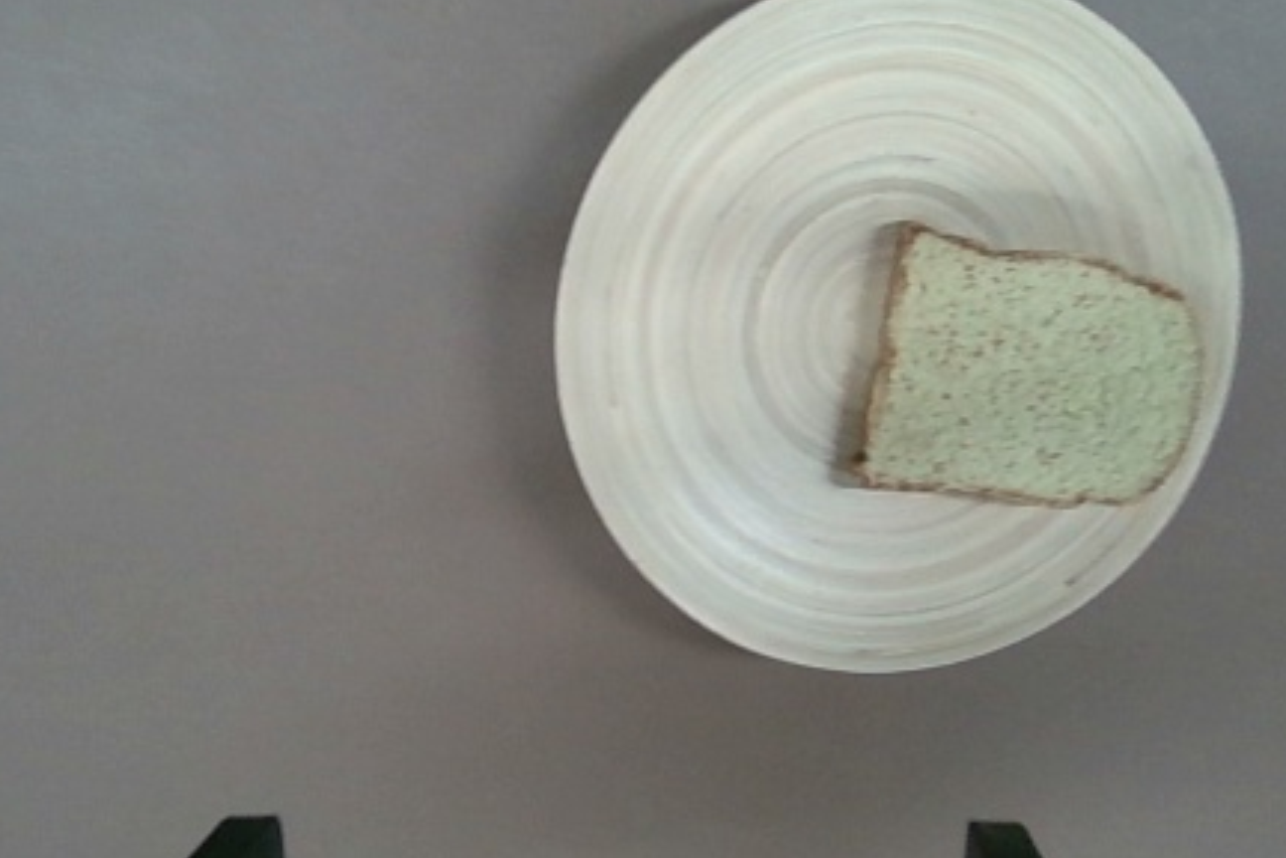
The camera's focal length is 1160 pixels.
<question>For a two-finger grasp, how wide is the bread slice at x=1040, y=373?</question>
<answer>14.2 cm</answer>
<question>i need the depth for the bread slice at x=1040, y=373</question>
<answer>50.7 cm</answer>
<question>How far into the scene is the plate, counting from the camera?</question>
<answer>48.7 cm</answer>
